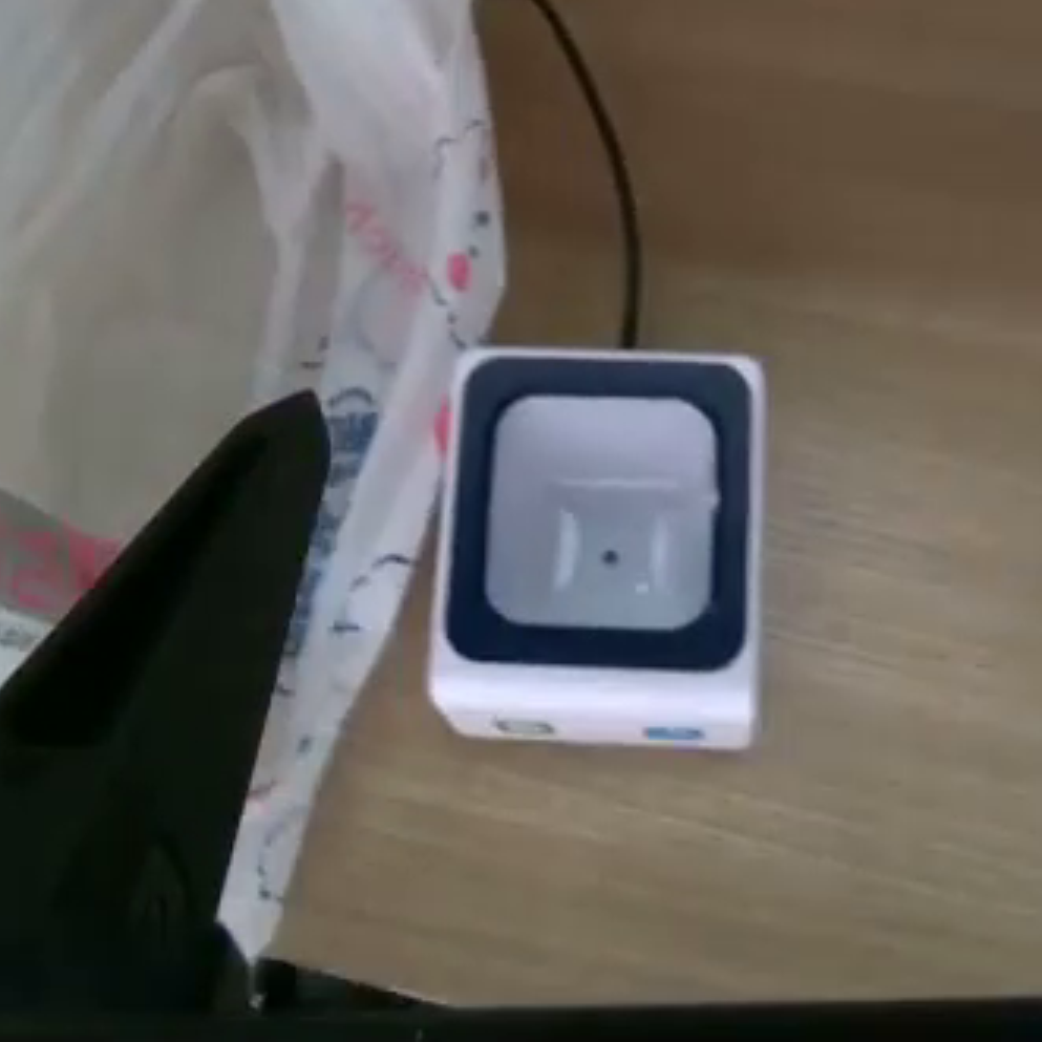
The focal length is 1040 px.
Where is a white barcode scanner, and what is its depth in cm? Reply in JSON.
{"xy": [596, 590], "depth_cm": 30.9}
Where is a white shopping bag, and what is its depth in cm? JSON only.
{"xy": [127, 218], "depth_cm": 38.5}
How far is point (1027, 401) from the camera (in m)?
0.388
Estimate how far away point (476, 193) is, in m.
0.337
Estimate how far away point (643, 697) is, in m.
0.299
